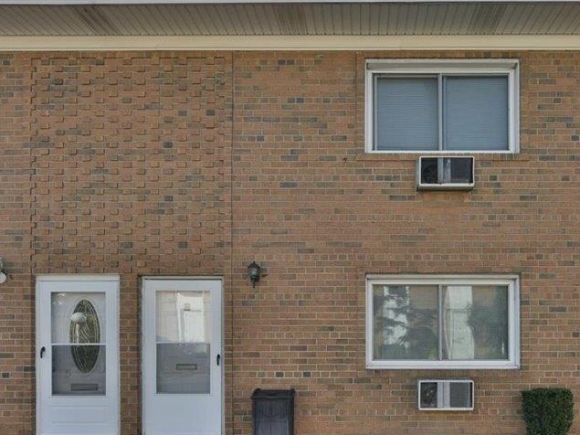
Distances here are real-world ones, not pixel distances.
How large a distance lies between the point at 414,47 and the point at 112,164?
3849 millimetres

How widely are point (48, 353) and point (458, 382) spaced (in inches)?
191

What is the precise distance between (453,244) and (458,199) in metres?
0.53

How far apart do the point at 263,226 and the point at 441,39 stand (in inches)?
121

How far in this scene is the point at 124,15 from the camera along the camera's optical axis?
643 centimetres

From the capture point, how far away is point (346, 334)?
6.52m

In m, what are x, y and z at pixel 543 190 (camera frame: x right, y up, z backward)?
(3.00, 0.32, -6.24)

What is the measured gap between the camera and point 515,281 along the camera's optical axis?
20.7ft

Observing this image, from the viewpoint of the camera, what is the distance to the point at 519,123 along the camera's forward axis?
630 centimetres

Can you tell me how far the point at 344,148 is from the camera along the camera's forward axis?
21.5ft

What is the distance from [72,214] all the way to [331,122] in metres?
3.25

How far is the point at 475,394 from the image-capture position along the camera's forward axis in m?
6.27

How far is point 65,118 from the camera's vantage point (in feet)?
23.1

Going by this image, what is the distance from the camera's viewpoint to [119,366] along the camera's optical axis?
692 centimetres

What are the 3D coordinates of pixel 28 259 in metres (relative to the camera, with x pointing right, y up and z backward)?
(-3.03, -0.48, -7.05)

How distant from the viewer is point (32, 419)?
23.2 feet

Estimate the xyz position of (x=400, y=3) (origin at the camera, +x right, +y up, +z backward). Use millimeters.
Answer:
(1178, 2270, -5735)

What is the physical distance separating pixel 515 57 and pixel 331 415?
4773 mm
